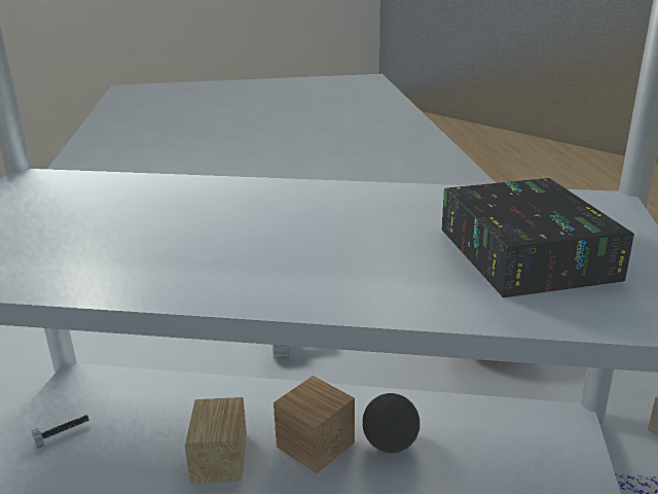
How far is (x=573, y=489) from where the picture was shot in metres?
0.45

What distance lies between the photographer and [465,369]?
1.985 ft

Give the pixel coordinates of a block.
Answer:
(216,440)

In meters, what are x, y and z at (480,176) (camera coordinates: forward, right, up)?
(1.072, 0.247, 0.115)

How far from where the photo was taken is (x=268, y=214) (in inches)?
16.96

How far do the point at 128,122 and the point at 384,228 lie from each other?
3.716ft

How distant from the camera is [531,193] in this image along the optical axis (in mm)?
377

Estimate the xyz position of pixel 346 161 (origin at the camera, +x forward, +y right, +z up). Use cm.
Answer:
(115.6, 3.2, 15.0)

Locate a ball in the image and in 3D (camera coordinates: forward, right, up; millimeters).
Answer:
[391, 423], at (468, 44, -125)

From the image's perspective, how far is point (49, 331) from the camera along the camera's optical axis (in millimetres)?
579

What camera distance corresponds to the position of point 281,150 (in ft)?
3.99

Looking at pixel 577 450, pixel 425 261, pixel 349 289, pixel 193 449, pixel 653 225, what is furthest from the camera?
pixel 577 450

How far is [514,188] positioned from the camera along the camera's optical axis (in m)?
0.39

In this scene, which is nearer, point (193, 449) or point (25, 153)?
point (193, 449)

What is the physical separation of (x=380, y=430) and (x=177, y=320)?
20.7 cm

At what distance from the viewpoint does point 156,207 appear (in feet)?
1.46

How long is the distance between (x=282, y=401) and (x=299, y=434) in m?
0.03

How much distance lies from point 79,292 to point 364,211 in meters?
0.18

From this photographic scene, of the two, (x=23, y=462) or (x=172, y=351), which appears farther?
(x=172, y=351)
